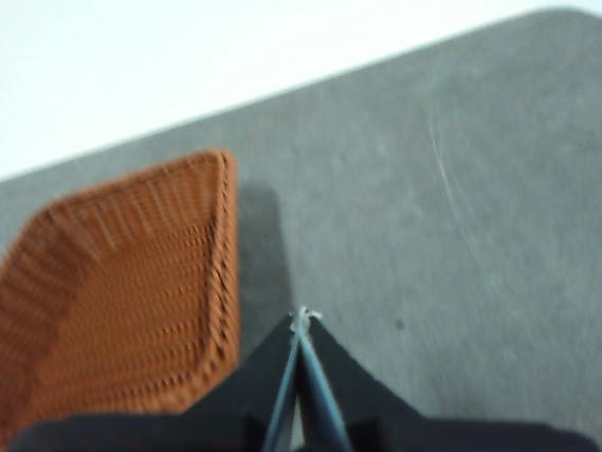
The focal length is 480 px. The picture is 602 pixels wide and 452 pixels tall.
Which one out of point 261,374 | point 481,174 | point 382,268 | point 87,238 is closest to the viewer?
point 261,374

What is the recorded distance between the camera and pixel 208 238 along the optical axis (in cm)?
42.4

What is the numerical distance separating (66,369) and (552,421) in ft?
1.007

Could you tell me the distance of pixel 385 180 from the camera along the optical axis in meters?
0.448

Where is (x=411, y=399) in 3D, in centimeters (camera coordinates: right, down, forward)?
(6.0, 9.5, 25.9)

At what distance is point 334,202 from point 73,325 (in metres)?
0.241

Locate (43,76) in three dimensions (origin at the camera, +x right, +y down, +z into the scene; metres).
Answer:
(-0.368, -0.214, 0.693)

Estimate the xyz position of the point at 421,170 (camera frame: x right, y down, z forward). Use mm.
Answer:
(112, -51, 443)

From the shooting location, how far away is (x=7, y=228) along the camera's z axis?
0.602 m

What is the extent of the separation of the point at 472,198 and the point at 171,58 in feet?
1.626

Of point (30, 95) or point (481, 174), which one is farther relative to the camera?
point (30, 95)

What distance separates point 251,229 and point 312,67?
373 millimetres

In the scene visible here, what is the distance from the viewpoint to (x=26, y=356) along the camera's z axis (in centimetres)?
33.7

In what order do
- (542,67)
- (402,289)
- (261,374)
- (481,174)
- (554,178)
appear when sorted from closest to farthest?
(261,374) < (402,289) < (554,178) < (481,174) < (542,67)

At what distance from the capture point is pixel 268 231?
43.0 cm

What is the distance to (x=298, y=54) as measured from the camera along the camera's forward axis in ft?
2.316

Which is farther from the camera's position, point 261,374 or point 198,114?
point 198,114

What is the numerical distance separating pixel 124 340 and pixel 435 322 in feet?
0.713

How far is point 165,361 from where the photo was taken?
0.316 meters

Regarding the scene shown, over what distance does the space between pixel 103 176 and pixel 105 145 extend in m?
0.122

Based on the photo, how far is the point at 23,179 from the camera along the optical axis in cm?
73.8

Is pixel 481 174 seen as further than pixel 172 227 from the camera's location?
No

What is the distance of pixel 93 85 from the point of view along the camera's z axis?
70.5cm
